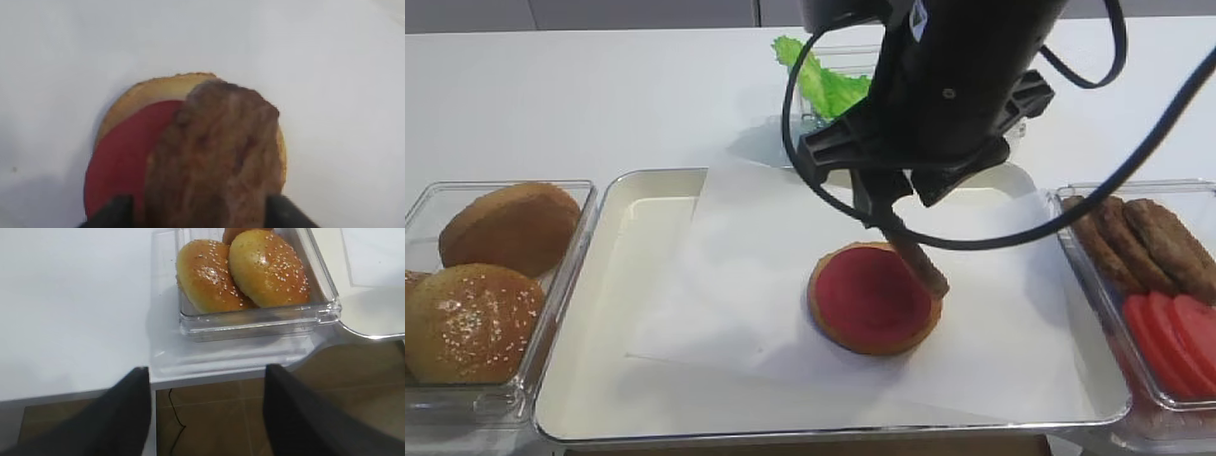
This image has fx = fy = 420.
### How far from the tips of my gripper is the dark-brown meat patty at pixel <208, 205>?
0.8 centimetres

